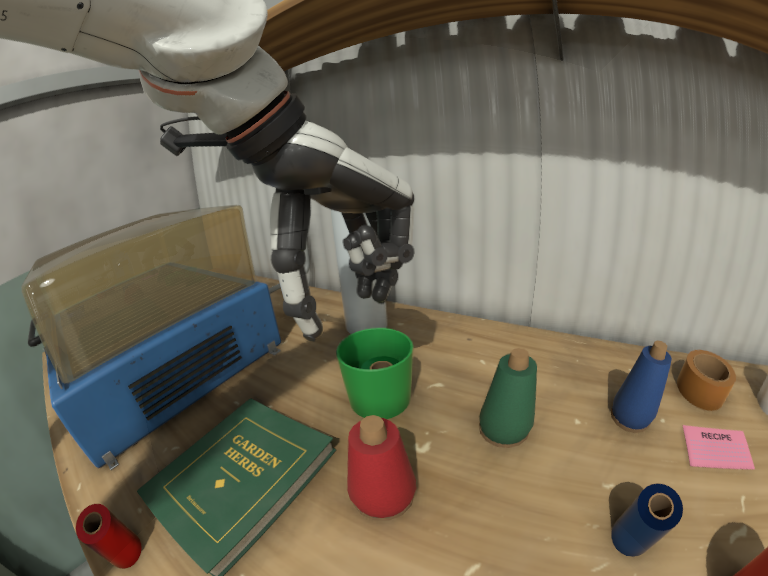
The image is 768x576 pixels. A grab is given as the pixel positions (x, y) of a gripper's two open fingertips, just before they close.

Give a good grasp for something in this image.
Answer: [[337, 458], [415, 448]]

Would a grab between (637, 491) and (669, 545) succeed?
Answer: Yes

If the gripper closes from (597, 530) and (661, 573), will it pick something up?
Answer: No

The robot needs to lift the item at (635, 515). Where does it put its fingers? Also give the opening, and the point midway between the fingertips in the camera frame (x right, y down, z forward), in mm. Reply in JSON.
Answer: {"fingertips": [[623, 498], [667, 545]], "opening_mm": 75, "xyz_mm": [248, 222, 170]}

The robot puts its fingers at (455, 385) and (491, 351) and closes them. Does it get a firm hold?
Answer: No

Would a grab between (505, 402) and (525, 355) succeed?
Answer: Yes

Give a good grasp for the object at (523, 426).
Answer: [[484, 375], [544, 385]]

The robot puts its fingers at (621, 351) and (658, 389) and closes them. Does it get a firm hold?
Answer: No

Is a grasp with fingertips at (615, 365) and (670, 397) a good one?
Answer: No

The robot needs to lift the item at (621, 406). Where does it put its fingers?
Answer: [[629, 359], [673, 378]]

